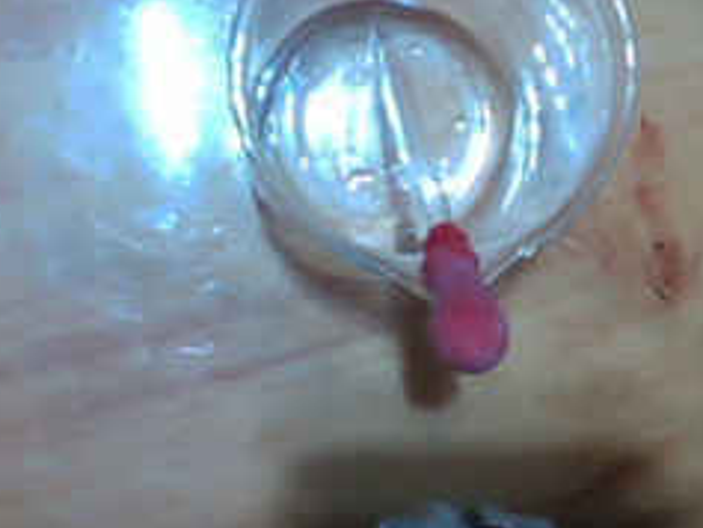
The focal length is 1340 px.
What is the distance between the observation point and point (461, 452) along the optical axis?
0.367m

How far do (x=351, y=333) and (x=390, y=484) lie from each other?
0.138 ft

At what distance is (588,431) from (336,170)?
0.098m

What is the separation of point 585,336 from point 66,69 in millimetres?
158

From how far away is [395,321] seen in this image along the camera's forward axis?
0.365 meters

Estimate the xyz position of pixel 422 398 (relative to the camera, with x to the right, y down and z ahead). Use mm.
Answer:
(19, 36, 366)

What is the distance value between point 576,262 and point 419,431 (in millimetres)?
62

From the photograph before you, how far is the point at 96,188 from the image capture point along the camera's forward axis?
14.08 inches

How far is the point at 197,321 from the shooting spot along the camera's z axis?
36.0 centimetres

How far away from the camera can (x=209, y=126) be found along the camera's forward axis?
36.0cm

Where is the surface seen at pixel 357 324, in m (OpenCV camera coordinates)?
(0.002, 0.016, 0.364)

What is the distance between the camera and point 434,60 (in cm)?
36.3

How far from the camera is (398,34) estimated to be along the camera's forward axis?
36.1 cm

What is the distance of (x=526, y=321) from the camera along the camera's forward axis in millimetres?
369

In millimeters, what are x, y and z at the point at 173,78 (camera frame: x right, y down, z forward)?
(-48, -50, 359)

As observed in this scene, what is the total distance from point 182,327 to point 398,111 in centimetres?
8.2

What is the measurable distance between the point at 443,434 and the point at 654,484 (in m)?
0.058

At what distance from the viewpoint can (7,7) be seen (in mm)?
355
